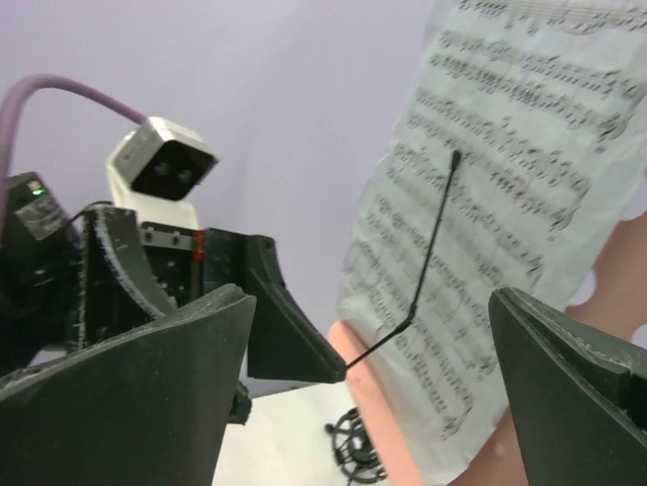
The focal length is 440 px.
[request] To get the page located at (558, 81) sliding away from the microphone located at (406, 323), which side of it do I hit, left or right, camera view? Answer in JSON.
[reply] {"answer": "left"}
[request] Pushing it toward the image centre, which direction does the page located at (558, 81) go: left or right? Answer in JSON.
[reply] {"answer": "left"}
[request] In standard image coordinates, where y grows downward, which of the microphone located at (406, 323) or the page located at (558, 81) has the larger y value? Answer in JSON.
[reply] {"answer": "the microphone"}
